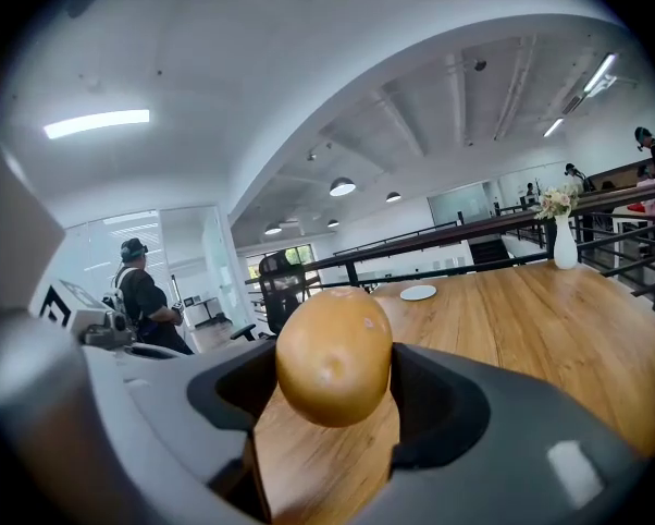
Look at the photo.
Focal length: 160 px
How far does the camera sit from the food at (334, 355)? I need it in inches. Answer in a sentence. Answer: The distance between the lens and the food at (334, 355) is 2.8 in.
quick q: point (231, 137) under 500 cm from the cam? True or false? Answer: True
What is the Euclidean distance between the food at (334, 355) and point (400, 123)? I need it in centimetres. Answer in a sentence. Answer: The Euclidean distance from the food at (334, 355) to point (400, 123) measures 470.1 cm.
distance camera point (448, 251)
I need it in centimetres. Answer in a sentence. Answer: Point (448, 251) appears at a camera distance of 465.2 cm.
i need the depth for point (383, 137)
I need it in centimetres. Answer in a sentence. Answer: Measured from the camera, point (383, 137) is 358.1 cm away.
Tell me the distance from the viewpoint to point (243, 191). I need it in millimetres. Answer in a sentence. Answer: The estimated depth of point (243, 191) from the camera is 2059 mm.
